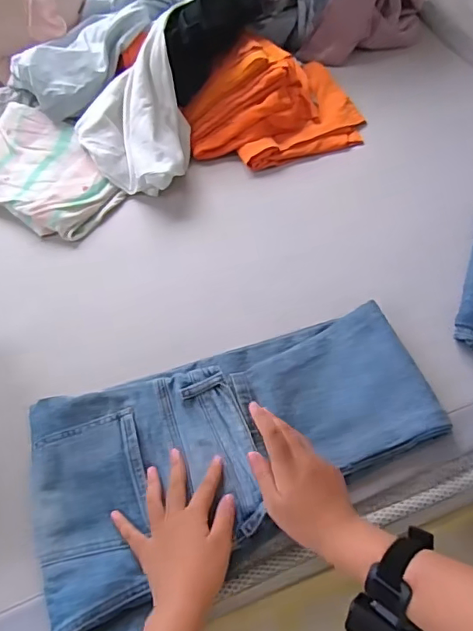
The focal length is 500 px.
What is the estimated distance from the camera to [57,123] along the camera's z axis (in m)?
0.84

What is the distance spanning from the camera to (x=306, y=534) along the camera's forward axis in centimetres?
46.7

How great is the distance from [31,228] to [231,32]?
45.9 cm

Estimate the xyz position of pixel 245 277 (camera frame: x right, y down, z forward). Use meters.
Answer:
(0.013, -0.057, 0.745)

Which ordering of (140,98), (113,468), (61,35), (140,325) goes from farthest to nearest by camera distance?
1. (61,35)
2. (140,98)
3. (140,325)
4. (113,468)

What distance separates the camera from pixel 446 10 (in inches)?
39.09

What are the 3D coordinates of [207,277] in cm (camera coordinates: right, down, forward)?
(-4.2, -5.7, 74.1)

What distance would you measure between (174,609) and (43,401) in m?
0.28

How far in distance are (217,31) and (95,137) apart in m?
0.26

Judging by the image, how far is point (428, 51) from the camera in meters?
0.96

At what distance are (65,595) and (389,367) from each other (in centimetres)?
41.8

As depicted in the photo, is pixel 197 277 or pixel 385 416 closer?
pixel 385 416

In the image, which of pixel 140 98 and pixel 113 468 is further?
pixel 140 98

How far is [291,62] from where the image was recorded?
85.8cm

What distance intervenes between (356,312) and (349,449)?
0.575ft

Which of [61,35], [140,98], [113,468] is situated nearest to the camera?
[113,468]

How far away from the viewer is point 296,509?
47.2cm

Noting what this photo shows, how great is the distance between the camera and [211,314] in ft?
2.39

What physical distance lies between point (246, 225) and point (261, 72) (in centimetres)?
27.5

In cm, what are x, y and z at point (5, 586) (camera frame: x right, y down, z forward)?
(-26.4, 30.8, 57.4)

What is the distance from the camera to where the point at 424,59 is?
963 mm

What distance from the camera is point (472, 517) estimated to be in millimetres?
620

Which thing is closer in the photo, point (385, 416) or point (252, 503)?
point (252, 503)
